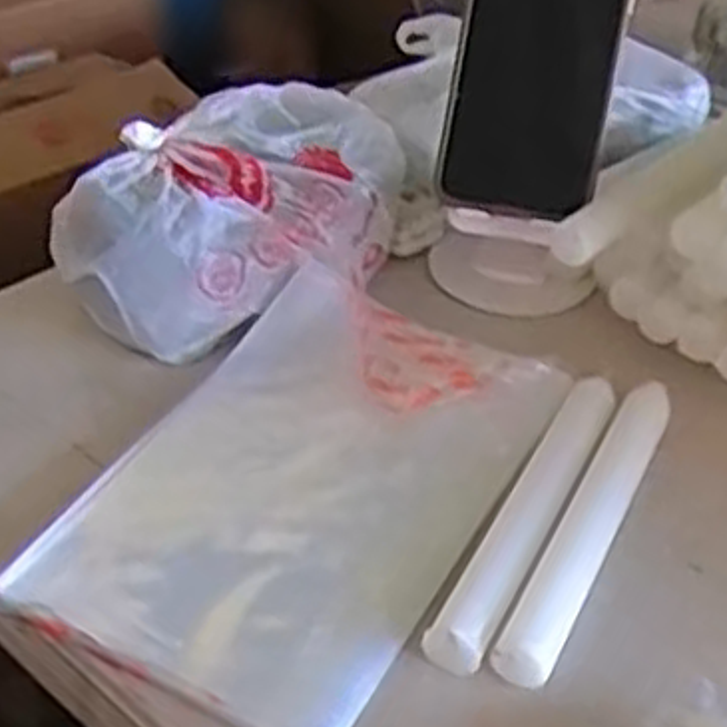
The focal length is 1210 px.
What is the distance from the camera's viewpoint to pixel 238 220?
0.63 metres

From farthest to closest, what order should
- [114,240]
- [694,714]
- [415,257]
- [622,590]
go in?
1. [415,257]
2. [114,240]
3. [622,590]
4. [694,714]

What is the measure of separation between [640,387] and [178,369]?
0.23 meters

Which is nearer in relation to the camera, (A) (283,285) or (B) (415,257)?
(A) (283,285)

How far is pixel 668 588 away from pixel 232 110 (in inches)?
14.00

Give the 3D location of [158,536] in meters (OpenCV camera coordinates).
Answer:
(-0.087, 0.074, 0.509)

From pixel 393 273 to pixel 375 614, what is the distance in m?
0.27

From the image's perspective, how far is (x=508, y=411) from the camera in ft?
1.90

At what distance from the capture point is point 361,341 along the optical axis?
61.2cm

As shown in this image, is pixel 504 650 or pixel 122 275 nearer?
pixel 504 650

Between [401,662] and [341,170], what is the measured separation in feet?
0.98

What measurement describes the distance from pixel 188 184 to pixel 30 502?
0.19 m

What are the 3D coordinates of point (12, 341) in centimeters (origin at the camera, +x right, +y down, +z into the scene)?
(-18.1, -1.1, 62.7)

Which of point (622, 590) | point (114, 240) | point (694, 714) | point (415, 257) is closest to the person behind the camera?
point (694, 714)

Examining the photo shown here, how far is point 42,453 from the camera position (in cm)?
56.6

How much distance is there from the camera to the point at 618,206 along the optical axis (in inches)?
24.78

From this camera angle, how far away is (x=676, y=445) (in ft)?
1.89

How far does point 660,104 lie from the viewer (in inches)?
31.38

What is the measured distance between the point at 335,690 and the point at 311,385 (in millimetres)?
184

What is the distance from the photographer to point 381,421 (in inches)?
22.67

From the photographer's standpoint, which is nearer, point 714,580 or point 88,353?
point 714,580

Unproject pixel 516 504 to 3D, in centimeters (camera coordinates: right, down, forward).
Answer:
(6.7, 6.2, 52.5)

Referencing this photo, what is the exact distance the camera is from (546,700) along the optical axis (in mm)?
452
